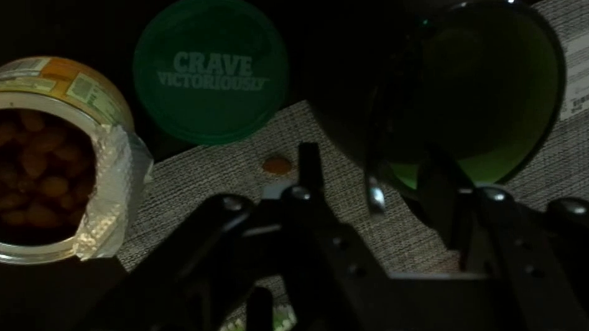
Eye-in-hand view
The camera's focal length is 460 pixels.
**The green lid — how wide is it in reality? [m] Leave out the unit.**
0.084

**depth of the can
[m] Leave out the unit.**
0.199

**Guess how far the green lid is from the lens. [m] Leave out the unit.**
0.251

